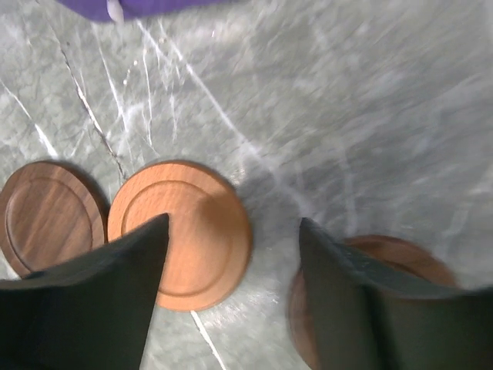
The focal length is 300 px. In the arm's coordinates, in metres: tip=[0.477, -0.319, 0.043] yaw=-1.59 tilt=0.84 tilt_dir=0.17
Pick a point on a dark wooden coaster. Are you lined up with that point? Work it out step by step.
Dark wooden coaster: at (401, 254)
Spot straight below the gripper: (241, 217)
Gap right in the image ≈ 0.082 m
Gap up in the image ≈ -0.015 m
Image right, in the arm's axes = (cos(yaw), sin(yaw)) = (cos(-1.59), sin(-1.59)) = (-0.019, -1.000)
Image up, in the arm's axes = (-sin(yaw), cos(yaw)) = (1.000, -0.019)
Move = gap right × image right + gap up × image up = 0.082 × (-0.019, -1.000) + (-0.015) × (1.000, -0.019) = (-0.017, -0.082) m
New position = tip + move = (0.477, -0.319) + (-0.017, -0.082) = (0.460, -0.401) m
Length of the move = √((-0.017)² + (-0.082)²) = 0.084 m
Lined up (within 0.02 m)? 0.084 ≥ 0.02, so no
